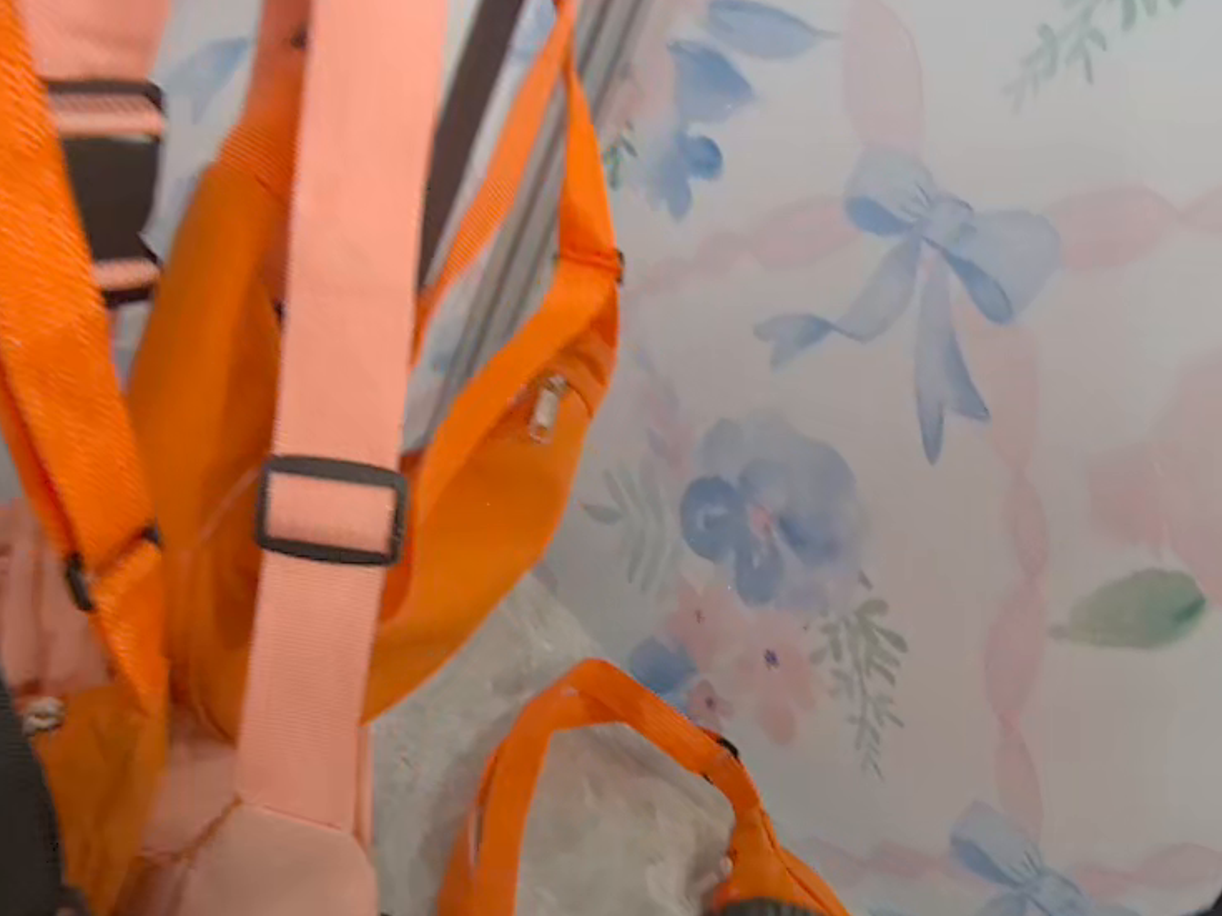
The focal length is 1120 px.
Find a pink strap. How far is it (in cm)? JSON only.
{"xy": [378, 27], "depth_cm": 31.0}
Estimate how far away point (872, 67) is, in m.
0.721
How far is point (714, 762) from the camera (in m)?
0.741
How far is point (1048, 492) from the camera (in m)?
0.700
